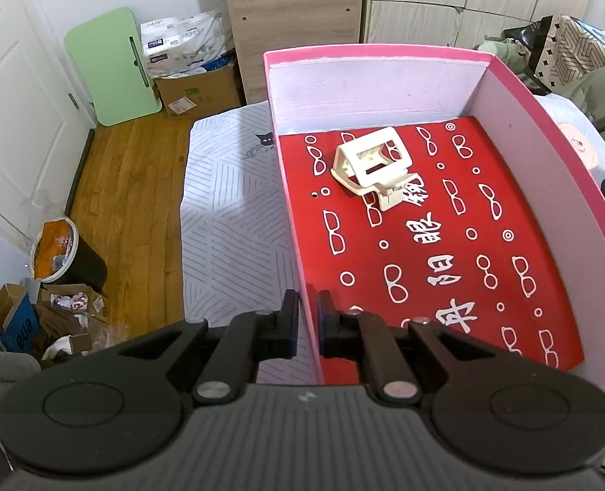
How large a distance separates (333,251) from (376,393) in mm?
155

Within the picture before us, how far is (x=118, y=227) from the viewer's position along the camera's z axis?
3.703ft

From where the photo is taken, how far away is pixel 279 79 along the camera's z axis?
0.221 m

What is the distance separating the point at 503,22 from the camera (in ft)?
2.893

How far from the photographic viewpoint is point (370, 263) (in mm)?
208

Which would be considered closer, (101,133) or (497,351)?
(497,351)

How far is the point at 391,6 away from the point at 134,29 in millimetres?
1065

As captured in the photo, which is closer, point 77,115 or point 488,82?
point 488,82

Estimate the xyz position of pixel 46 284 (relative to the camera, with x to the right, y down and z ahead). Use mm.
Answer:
(-849, 144, 807)

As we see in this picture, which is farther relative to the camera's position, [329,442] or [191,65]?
[191,65]

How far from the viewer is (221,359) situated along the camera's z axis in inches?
2.83

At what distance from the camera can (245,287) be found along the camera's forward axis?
0.800 feet

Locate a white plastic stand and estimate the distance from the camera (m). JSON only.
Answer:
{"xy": [375, 165], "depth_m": 0.232}

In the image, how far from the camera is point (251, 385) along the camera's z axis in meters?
0.063

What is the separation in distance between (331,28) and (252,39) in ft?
0.923

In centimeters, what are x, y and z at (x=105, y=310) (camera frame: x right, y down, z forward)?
(-70.0, 24.0, 96.9)

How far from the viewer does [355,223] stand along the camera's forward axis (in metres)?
0.221

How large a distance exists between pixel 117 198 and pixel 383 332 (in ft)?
4.540
